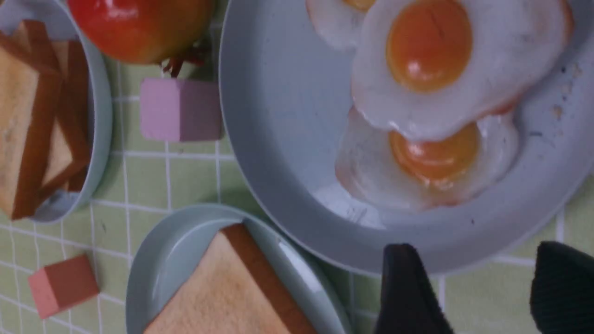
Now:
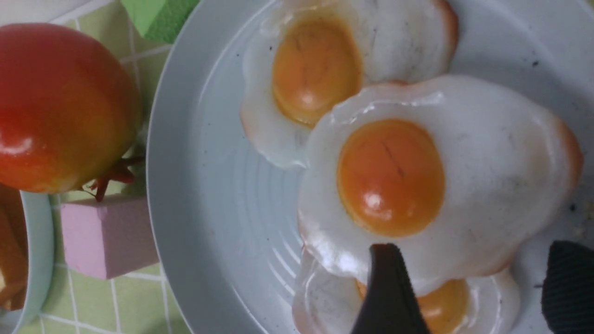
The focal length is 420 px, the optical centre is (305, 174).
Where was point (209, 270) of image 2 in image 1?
[263, 140]
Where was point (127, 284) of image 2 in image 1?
[182, 165]
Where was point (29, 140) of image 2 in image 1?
[136, 5]
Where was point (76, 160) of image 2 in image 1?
[167, 33]
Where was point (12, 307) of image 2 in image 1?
[69, 189]
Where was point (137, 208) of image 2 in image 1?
[204, 88]
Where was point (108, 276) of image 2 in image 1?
[180, 139]
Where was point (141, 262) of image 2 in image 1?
[203, 135]
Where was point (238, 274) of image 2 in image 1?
[288, 144]
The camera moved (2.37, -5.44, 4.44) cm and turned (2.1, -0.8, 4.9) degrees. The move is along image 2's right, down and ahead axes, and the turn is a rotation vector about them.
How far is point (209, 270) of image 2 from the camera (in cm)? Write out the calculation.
In image 1: (263, 140)
Lens distortion: small
With the camera's turn undone = (263, 140) rotated by (-2.1, 0.8, -4.9) degrees = (267, 159)
Parallax in y = 159 - 270 = -111 px
Pixels from centre = 159 - 174 = -15 px
Depth = (focal length * move down - pixels from centre * move ahead) / parallax = (420 * (-5.44) - (-15) * 4.44) / (-111) = (-2284.8 - (-66.6)) / (-111) = -2218.2 / (-111) = 20.0 cm
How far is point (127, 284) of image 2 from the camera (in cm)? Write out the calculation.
In image 1: (182, 165)
Lens distortion: small
With the camera's turn undone = (182, 165) rotated by (-2.1, 0.8, -4.9) degrees = (189, 191)
Parallax in y = 191 - 284 = -93 px
Pixels from centre = 191 - 174 = 17 px
Depth = (focal length * move down - pixels from centre * move ahead) / parallax = (420 * (-5.44) - 17 * 4.44) / (-93) = (-2284.8 - 75.48) / (-93) = -2360.28 / (-93) = 25.4 cm
